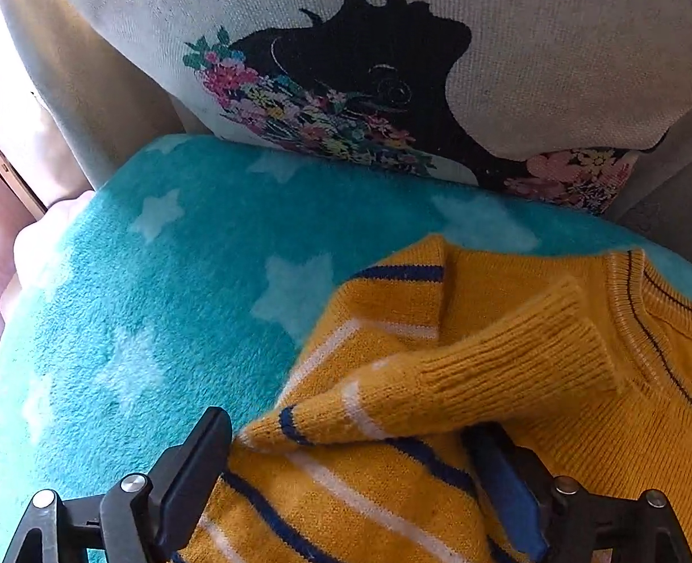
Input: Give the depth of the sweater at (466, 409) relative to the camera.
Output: About 3.1 inches.
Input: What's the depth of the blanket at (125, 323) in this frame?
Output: About 7.4 inches.
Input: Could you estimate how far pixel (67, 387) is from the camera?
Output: About 6.7 inches.
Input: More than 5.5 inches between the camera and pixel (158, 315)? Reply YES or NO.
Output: YES.
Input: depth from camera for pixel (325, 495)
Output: About 3.4 inches.
